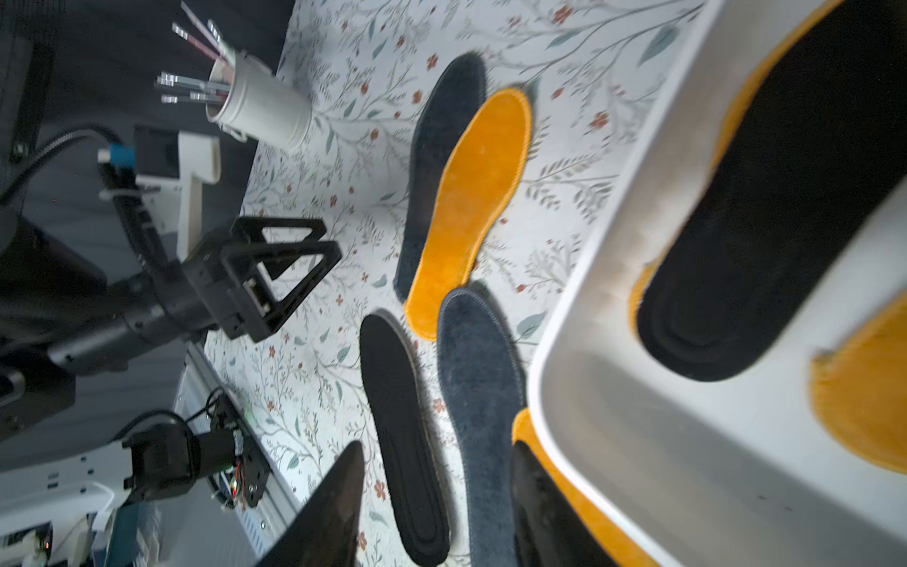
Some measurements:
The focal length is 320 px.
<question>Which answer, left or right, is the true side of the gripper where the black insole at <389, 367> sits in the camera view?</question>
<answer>left</answer>
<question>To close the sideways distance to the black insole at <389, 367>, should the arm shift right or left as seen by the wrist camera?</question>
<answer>left</answer>
